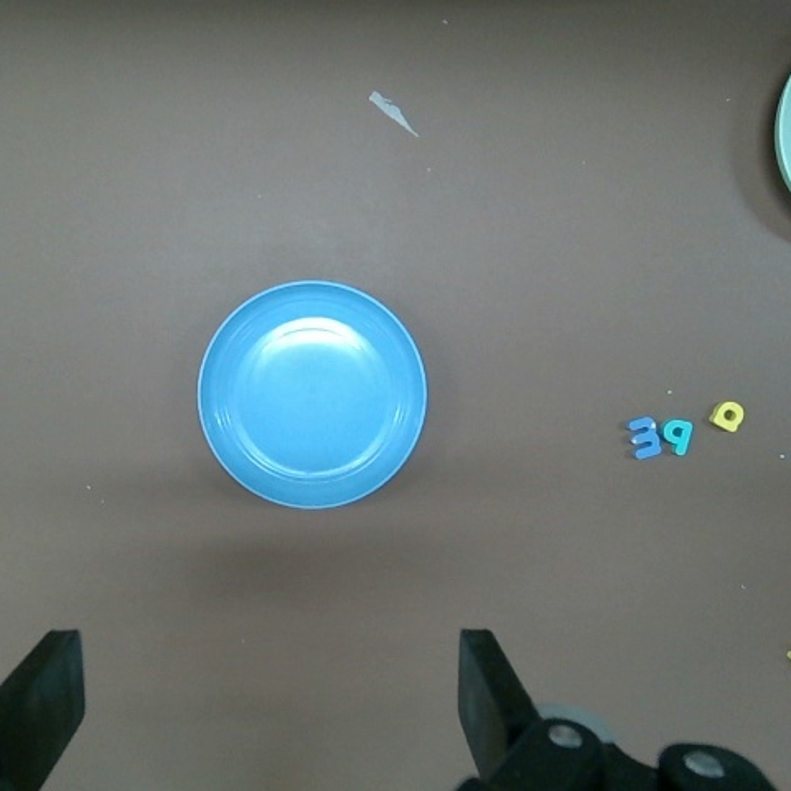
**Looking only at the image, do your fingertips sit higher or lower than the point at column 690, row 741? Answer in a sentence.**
In the image, the fingertips appear higher than the point at column 690, row 741.

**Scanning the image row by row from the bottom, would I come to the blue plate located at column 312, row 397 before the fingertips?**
No.

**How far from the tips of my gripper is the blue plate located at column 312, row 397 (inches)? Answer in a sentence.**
The gap between the jaw tips and the blue plate located at column 312, row 397 is about 16 in.

